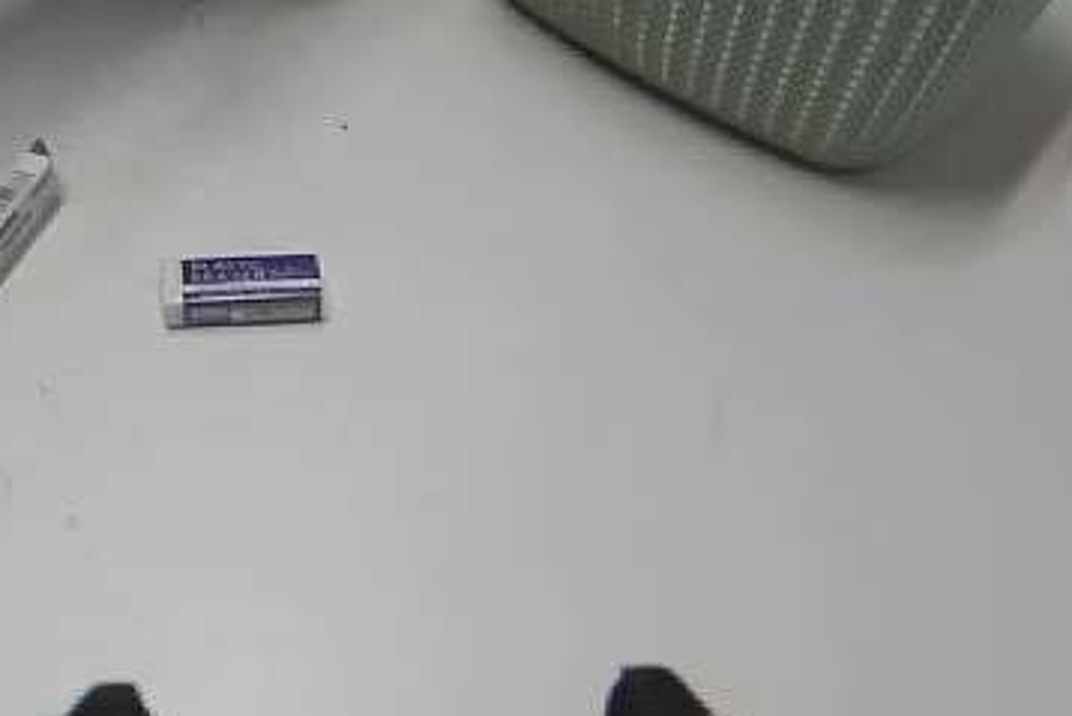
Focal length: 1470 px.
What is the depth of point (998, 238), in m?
0.490
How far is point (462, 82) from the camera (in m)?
0.520
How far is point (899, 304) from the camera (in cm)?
46.8
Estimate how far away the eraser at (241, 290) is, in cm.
43.7
